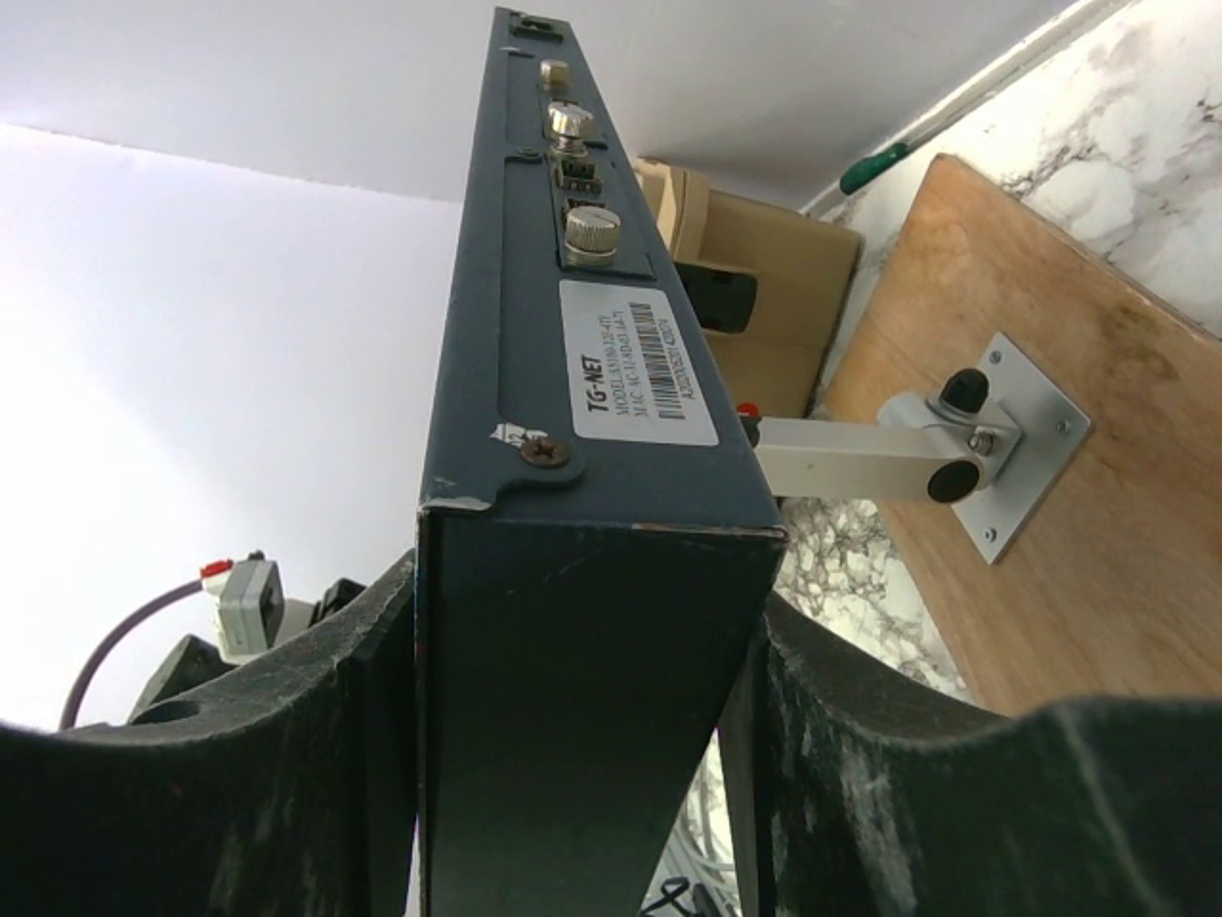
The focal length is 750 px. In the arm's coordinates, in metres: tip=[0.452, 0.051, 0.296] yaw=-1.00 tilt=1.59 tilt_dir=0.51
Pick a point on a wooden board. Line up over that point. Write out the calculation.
Wooden board: pixel (1100, 602)
Going straight down, the gripper lands: right of the image
Gap right in the image ≈ -0.112 m
Gap up in the image ≈ 0.104 m
Image right, in the arm's axes = (cos(yaw), sin(yaw)) = (cos(-1.00), sin(-1.00)) = (0.540, -0.841)
Image up, in the arm's axes = (-sin(yaw), cos(yaw)) = (0.841, 0.540)
Move = gap right × image right + gap up × image up = -0.112 × (0.540, -0.841) + 0.104 × (0.841, 0.540) = (0.027, 0.150) m
Target = tip + move = (0.452, 0.051) + (0.027, 0.150) = (0.479, 0.201) m
Distance to move = √(0.027² + 0.150²) = 0.152 m
Lined up to begin with (within 0.02 m)? 0.152 ≥ 0.02, so no
